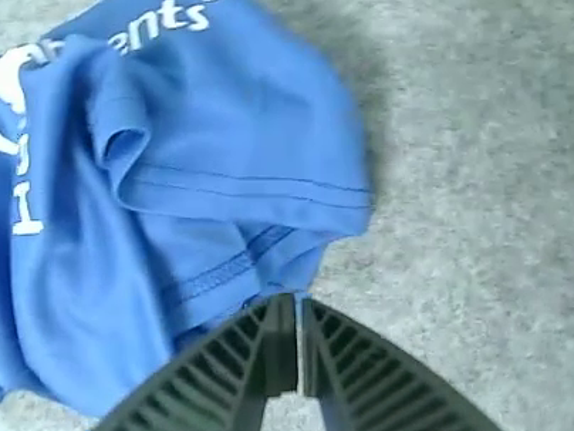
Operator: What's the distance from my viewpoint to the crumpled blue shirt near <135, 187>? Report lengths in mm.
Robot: 227
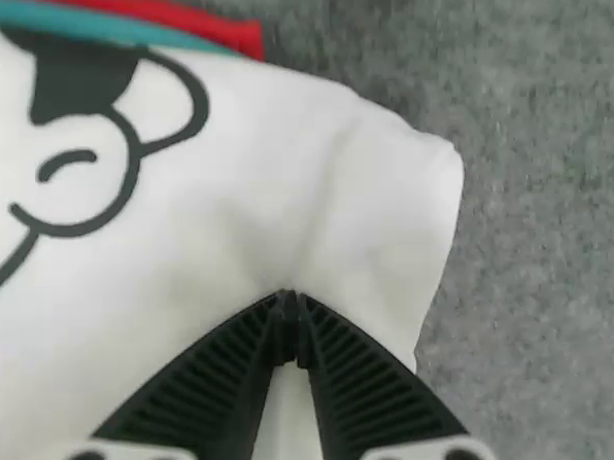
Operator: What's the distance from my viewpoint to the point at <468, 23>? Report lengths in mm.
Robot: 169
